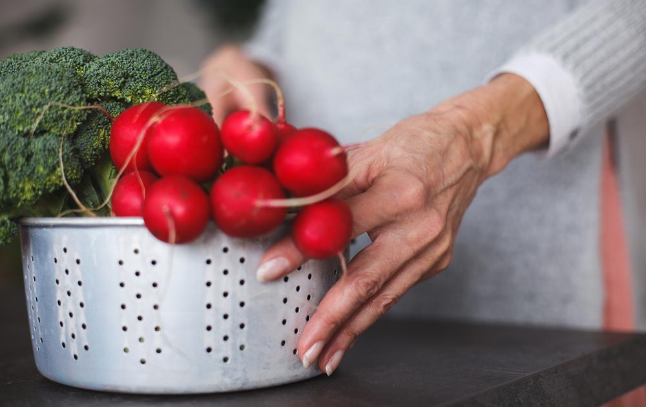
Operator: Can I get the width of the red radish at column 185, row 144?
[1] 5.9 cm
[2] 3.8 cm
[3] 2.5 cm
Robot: 2
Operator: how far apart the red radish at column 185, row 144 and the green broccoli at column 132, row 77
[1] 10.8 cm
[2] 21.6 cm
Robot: 1
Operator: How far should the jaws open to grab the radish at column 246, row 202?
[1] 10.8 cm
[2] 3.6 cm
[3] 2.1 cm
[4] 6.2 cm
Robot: 2
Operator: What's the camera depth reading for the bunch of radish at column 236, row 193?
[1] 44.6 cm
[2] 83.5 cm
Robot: 1
